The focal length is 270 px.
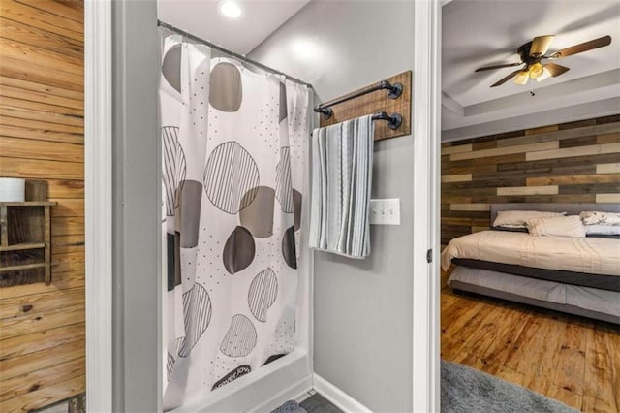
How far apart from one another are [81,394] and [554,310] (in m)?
3.94

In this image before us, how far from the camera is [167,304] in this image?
1106 millimetres

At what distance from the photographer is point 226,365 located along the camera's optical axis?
4.33ft

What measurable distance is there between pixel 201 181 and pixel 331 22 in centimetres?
116

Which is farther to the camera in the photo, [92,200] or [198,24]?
[198,24]

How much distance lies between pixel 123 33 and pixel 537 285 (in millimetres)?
3651

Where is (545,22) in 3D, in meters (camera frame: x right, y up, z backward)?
(1.85, 1.44, -2.08)

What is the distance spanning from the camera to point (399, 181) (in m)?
1.22

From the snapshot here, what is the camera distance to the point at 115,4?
28.7 inches

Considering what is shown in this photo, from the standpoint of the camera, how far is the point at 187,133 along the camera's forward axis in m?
1.15

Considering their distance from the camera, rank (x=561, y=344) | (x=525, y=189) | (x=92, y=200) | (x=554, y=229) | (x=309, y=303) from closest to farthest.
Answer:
1. (x=92, y=200)
2. (x=309, y=303)
3. (x=561, y=344)
4. (x=554, y=229)
5. (x=525, y=189)

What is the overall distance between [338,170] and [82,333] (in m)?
1.69

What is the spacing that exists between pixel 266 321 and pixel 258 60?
1.90 meters

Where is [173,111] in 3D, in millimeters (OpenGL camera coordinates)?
(-578, 401, -1126)

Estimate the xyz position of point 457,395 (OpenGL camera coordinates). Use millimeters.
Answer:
(851, -1085, -1527)

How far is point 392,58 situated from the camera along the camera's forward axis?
125 cm

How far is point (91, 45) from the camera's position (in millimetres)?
722

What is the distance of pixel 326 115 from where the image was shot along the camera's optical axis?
5.06 feet

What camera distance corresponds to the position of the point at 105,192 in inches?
28.2

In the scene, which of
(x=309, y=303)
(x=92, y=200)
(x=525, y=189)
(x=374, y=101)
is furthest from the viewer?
(x=525, y=189)

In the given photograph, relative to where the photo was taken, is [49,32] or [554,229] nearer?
[49,32]

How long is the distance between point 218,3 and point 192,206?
55.0 inches
